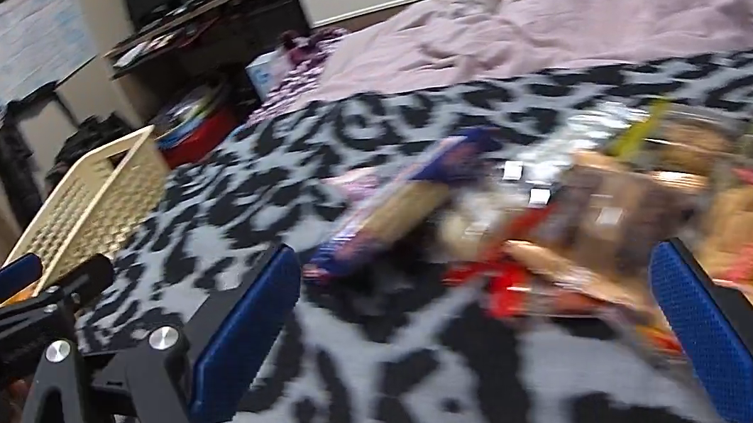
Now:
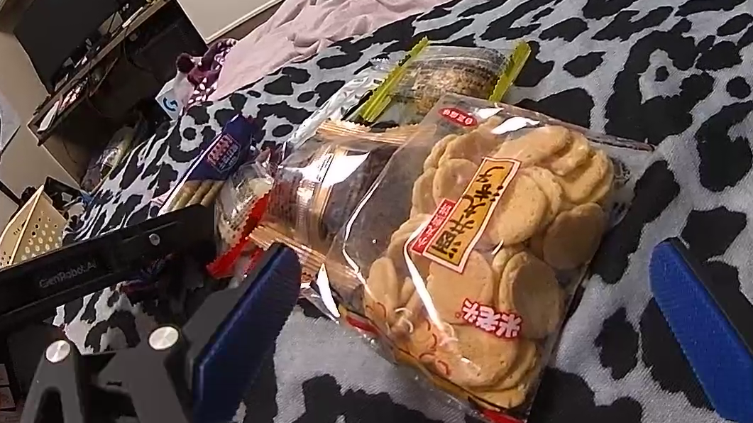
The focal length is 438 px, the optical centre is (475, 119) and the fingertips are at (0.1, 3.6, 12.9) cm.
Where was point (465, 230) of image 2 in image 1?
out of view
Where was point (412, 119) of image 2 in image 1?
[658, 165]
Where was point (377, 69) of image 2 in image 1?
[608, 111]
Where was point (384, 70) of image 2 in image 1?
[618, 113]
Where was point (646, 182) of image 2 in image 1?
out of view
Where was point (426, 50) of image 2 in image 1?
[672, 106]
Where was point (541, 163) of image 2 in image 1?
out of view
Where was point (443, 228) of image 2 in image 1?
[752, 265]
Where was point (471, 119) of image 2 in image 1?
out of view
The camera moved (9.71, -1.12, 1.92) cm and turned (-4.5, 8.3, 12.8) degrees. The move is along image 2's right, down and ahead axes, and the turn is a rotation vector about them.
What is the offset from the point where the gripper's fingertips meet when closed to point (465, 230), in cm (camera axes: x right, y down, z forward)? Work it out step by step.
Same point in image 1: out of view, so can't triangulate
Depth ~ 12.2 cm
Right of the camera = (x - centre x) * depth / focal length = (465 - 475) * 12.2 / 438 = -0.3 cm
Down from the camera = (y - centre y) * depth / focal length = (230 - 119) * 12.2 / 438 = 3.1 cm
Offset = (right, down, depth) - fingertips = (-0.3, 3.1, 12.2) - (0.1, 3.6, 12.9) = (-0.4, -0.5, -0.7) cm
Between the fingers? yes
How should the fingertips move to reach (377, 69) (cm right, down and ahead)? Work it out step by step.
Same point in image 1: (608, 111)
Lens distortion: small
Corrected for the turn = (608, 111) rotated by (4.5, -8.3, -12.8) degrees = (534, 56)
Disparity in x = 534 - 377 = 157 px
Pixels from centre = 534 - 475 = 59 px
Depth = (focal length * move right - pixels from centre * move ahead) / disparity = (438 * 9.71 - 59 * 1.92) / 157 = (4252.98 - 113.28) / 157 = 4139.7 / 157 = 26.4 cm
Right of the camera = (x - centre x) * depth / focal length = (377 - 475) * 26.4 / 438 = -5.9 cm
Down from the camera = (y - centre y) * depth / focal length = (69 - 119) * 26.4 / 438 = -3.0 cm
Offset = (right, down, depth) - fingertips = (-5.9, -3.0, 26.4) - (0.1, 3.6, 12.9) = (-6.0, -6.6, 13.5) cm
Between the fingers? no
